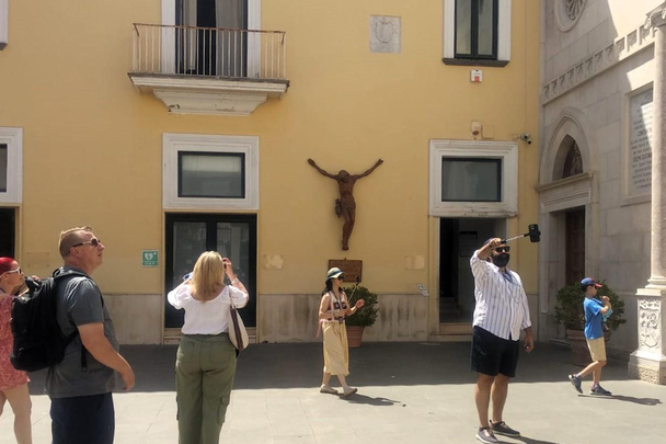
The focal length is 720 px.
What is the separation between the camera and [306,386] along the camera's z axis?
937 centimetres

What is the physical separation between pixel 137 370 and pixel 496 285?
6293 millimetres

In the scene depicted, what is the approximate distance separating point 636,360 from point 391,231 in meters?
5.39

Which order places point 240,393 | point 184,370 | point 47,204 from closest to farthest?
point 184,370 < point 240,393 < point 47,204

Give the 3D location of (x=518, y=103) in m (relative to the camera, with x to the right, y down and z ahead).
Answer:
(3.75, -2.39, 14.53)

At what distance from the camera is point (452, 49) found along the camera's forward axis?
1432 centimetres

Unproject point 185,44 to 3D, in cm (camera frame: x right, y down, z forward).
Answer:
(-279, -336, 1363)

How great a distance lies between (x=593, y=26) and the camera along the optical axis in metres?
12.7

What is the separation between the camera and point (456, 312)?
16851 mm

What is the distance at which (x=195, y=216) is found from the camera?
1360 centimetres

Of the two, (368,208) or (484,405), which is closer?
(484,405)

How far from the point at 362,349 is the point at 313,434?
19.9 ft

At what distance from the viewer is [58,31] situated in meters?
13.2

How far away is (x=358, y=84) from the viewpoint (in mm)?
14055

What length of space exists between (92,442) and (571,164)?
38.7 feet

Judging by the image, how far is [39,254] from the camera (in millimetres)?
13047

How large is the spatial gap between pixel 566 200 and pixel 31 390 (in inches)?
377

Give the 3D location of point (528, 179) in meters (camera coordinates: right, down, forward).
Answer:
(3.94, -0.86, 14.48)

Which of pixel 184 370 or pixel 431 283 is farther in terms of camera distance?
pixel 431 283

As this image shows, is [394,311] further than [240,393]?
Yes

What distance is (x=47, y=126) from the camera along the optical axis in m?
13.1

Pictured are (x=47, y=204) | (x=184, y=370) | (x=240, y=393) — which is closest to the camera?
(x=184, y=370)

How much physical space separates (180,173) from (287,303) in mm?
3177
